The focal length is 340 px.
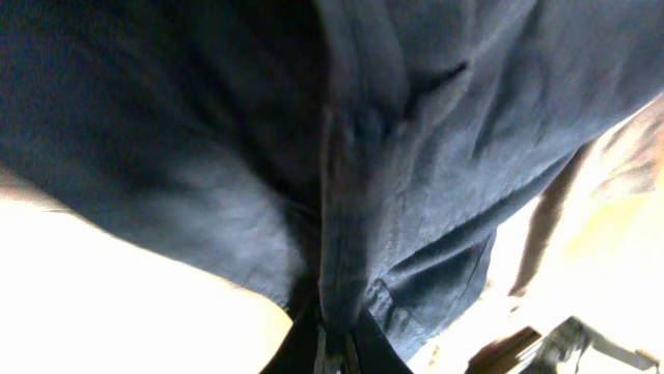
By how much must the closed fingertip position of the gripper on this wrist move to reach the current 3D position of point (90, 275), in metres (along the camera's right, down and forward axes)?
(-0.079, -0.005, 0.014)

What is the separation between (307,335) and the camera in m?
0.068

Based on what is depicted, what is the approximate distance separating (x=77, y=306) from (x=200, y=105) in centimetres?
7.8

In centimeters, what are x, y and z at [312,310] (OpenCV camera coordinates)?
(-0.5, 2.9, 8.0)

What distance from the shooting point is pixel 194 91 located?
4.26 inches

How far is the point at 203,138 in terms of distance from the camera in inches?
4.45

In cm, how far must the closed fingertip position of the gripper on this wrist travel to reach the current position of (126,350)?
8.9

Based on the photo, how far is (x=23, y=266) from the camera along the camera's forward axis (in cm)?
9.7

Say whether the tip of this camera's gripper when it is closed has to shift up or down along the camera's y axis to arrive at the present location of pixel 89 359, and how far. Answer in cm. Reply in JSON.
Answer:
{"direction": "down", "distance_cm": 2.8}

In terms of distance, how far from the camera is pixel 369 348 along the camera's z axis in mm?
63

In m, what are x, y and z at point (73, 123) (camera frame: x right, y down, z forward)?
(-0.073, -0.018, 0.093)

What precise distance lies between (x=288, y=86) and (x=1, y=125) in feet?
0.264

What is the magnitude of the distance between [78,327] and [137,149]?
0.216ft

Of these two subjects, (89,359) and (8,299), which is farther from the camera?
(89,359)

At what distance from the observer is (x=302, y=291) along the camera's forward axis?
5.83 inches

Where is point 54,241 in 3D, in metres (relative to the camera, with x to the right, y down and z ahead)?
(-0.083, 0.016, 0.099)

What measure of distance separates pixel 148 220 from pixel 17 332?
50mm

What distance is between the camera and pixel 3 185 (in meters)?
0.088

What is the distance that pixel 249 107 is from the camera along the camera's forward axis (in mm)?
118

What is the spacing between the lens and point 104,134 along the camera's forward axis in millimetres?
98

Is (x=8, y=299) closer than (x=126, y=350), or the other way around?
(x=8, y=299)

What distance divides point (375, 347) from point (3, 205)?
10.3 cm
